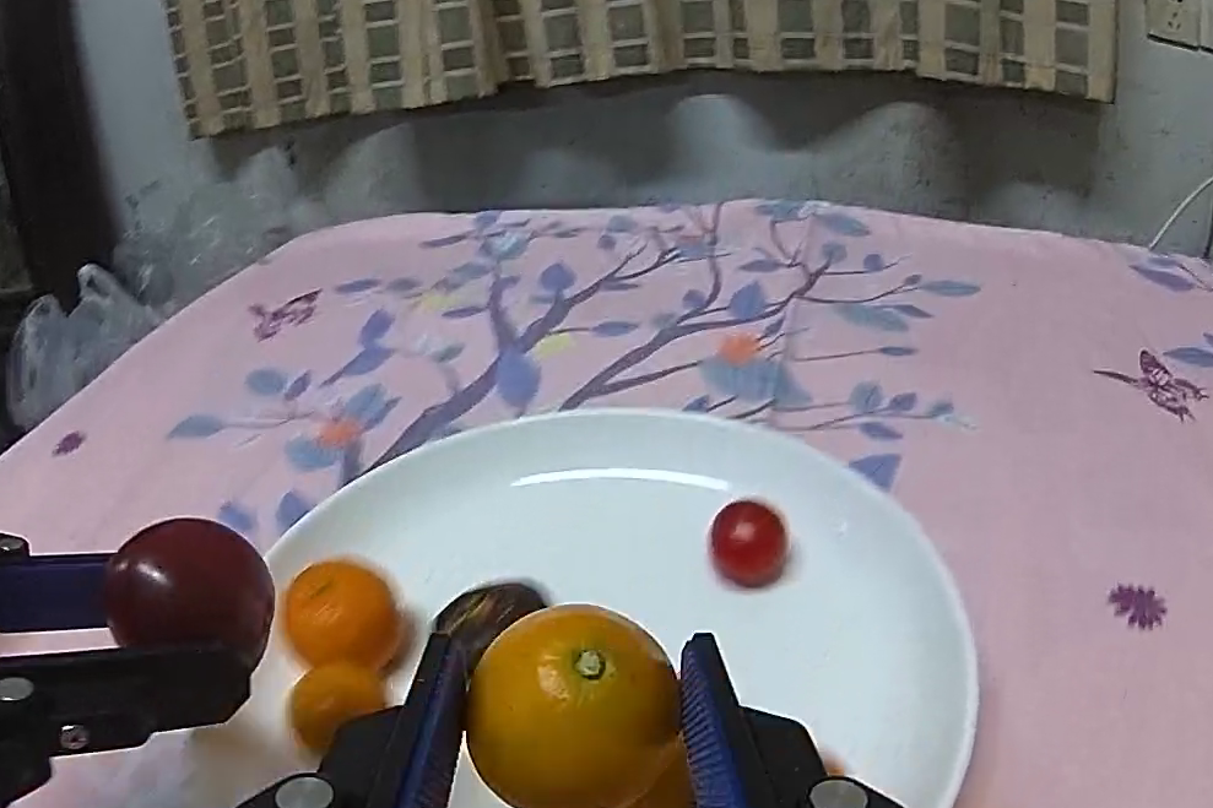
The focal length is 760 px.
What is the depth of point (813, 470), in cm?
28.8
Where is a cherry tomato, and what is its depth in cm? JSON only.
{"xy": [748, 545], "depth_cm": 26.7}
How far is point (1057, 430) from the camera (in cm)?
33.0
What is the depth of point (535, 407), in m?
0.405
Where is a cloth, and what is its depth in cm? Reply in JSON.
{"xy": [1184, 612], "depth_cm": 22.2}
